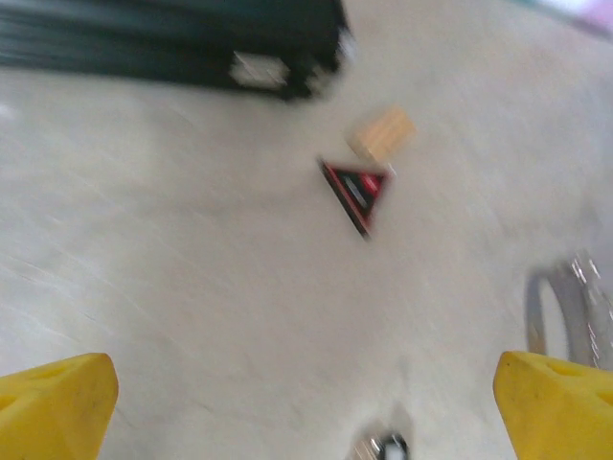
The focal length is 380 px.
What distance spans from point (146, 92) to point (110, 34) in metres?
0.049

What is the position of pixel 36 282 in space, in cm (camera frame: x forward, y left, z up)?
(19.8, 14.1, -2.7)

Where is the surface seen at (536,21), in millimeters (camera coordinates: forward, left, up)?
(520, -329, 293)

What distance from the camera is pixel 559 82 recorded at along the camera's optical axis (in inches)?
19.21

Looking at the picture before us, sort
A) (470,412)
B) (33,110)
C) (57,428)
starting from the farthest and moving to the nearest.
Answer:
(470,412) → (33,110) → (57,428)

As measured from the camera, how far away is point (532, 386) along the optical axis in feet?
0.262

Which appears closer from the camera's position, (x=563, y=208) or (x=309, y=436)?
(x=309, y=436)

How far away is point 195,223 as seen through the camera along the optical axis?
0.792ft

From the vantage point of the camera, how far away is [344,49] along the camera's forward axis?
0.255 metres

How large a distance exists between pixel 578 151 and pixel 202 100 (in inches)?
17.42

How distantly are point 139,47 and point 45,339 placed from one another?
173 mm

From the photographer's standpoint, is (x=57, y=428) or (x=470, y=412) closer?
(x=57, y=428)

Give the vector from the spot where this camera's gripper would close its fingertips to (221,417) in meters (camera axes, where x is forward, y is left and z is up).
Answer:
(0.118, 0.046, -0.070)

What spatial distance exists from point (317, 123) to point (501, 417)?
0.883 feet

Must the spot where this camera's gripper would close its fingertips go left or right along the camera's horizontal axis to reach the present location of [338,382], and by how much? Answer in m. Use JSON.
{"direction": "right", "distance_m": 0.024}

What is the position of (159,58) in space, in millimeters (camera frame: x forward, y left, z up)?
(236, 90, 109)

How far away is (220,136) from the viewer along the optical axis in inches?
10.57

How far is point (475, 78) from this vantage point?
1.365ft

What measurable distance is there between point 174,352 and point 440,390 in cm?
18.8

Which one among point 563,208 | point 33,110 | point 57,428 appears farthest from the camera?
point 563,208

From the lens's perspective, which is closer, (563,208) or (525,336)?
(525,336)

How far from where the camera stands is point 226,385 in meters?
0.218

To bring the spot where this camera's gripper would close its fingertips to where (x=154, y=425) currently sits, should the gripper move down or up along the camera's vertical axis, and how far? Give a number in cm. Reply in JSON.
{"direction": "down", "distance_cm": 6.8}

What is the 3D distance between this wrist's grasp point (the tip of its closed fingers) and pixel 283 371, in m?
0.149

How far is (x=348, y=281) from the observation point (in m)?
0.270

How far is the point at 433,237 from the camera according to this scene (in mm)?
315

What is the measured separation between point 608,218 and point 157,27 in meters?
0.496
